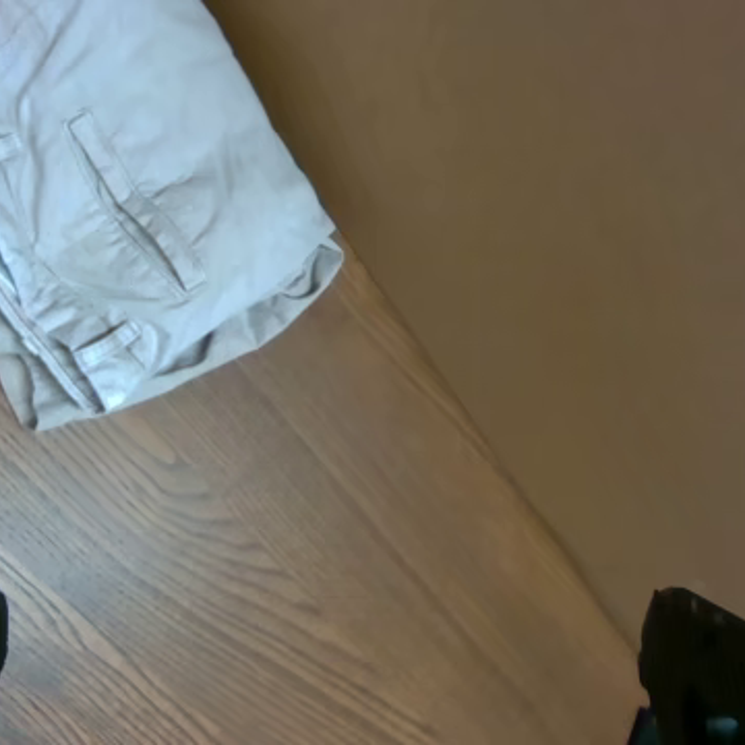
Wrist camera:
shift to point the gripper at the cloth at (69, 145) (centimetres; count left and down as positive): (16, -2)
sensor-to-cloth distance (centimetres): 42
